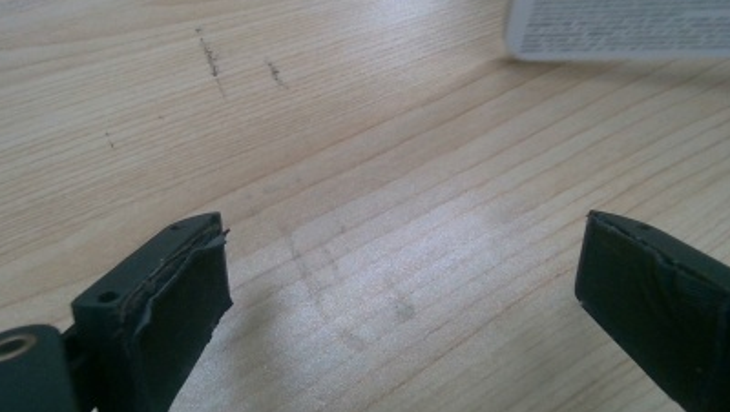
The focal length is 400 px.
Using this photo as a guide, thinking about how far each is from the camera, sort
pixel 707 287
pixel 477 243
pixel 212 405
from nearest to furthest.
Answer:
pixel 707 287 < pixel 212 405 < pixel 477 243

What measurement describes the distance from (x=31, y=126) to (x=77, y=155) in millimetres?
24

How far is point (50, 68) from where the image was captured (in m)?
0.153

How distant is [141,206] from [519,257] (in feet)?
0.397

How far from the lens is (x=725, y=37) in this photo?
14.3 cm

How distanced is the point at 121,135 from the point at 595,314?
15.5cm

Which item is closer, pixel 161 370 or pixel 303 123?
pixel 161 370

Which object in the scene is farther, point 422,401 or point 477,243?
point 477,243

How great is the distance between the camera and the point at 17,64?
15.3cm

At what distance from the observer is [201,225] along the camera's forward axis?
81 mm

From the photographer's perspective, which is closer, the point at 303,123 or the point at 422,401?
the point at 422,401

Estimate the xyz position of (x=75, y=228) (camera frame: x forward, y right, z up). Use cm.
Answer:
(12.3, -9.2, -0.7)

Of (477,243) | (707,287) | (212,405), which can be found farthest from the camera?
(477,243)

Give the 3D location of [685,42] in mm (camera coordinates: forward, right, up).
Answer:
(146, 117, 60)

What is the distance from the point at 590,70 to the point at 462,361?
0.125 metres

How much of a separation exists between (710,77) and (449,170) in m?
0.116

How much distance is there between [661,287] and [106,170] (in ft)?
0.509

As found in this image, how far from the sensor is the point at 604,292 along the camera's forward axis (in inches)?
3.20

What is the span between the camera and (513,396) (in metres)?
0.104

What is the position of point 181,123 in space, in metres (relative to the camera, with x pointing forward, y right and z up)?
(0.142, -0.067, 0.030)

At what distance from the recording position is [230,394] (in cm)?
10.3

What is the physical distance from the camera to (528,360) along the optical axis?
0.109m

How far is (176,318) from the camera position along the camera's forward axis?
0.231 ft
